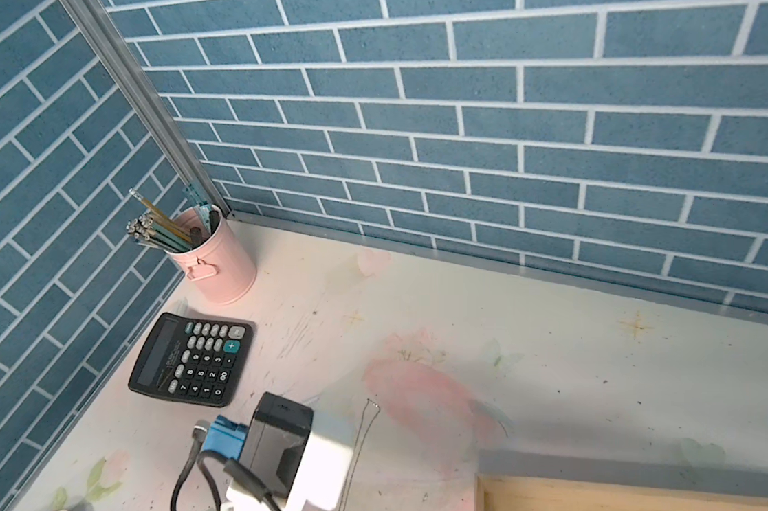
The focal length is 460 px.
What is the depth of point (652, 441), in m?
0.448
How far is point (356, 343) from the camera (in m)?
0.611
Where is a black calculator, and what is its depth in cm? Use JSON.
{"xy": [195, 351], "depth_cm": 65.4}
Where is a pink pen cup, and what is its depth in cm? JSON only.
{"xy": [218, 268], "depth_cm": 66.9}
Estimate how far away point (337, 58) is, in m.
0.512
